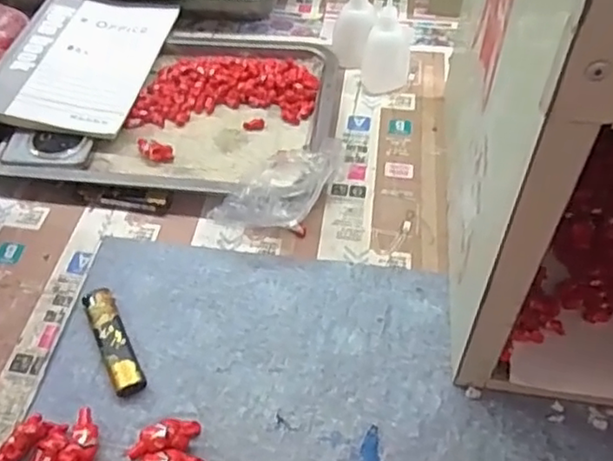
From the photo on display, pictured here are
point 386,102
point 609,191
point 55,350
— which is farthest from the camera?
point 386,102

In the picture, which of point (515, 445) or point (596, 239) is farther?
point (596, 239)

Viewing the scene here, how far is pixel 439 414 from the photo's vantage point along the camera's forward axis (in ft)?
1.303

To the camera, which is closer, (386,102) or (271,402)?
(271,402)

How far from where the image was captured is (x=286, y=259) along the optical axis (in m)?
0.472

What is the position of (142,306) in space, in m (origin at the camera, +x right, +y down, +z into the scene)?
(-0.114, 0.053, 0.437)

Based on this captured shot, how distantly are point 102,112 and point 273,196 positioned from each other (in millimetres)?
191

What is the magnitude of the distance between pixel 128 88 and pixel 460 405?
0.383 m

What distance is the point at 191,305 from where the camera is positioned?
0.442 m

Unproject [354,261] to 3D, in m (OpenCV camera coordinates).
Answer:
(0.035, 0.022, 0.470)

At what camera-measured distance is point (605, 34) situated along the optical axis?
0.221 metres

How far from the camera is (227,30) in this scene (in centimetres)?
66.3

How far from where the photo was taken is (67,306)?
44.2cm

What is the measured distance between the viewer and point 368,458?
1.243 ft

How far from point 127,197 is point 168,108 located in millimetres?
114

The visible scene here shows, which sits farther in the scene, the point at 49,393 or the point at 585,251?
the point at 585,251

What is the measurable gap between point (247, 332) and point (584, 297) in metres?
0.221

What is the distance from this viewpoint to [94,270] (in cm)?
45.9

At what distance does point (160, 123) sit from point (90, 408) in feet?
0.883

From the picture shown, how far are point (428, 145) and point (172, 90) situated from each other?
9.39 inches

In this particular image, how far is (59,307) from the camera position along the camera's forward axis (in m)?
0.441

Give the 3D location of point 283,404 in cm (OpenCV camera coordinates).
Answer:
(-1.5, 10.6, 39.9)

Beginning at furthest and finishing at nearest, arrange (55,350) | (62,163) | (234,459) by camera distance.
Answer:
(62,163) → (55,350) → (234,459)
